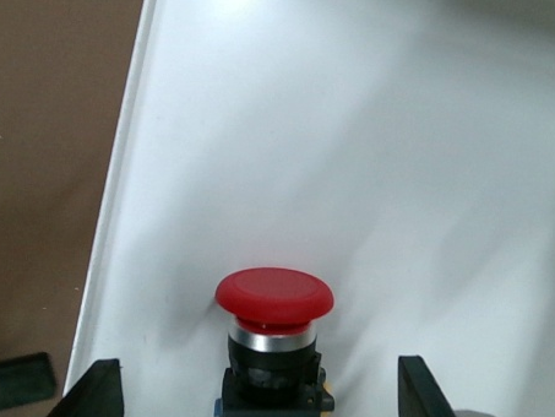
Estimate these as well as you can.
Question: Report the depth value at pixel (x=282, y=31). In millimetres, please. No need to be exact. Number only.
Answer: 171

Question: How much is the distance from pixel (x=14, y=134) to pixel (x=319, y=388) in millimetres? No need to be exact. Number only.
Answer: 247

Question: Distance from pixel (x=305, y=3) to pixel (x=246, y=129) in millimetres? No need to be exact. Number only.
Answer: 51

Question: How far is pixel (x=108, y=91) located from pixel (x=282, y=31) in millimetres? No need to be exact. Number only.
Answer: 166

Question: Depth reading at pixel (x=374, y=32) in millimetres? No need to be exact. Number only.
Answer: 172

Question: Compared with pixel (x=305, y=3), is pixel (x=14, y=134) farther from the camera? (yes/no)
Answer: yes

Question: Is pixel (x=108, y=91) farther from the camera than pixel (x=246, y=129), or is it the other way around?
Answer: pixel (x=108, y=91)

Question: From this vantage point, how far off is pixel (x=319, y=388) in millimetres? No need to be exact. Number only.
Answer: 164

